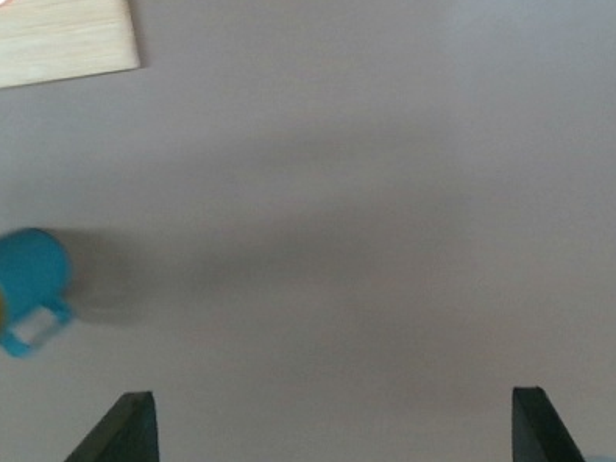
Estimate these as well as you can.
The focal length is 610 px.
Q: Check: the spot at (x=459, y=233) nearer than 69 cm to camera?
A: Yes.
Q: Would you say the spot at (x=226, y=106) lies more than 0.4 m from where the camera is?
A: Yes.
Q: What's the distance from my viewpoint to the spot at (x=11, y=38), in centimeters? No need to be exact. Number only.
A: 54
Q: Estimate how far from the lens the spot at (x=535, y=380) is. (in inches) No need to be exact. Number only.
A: 22
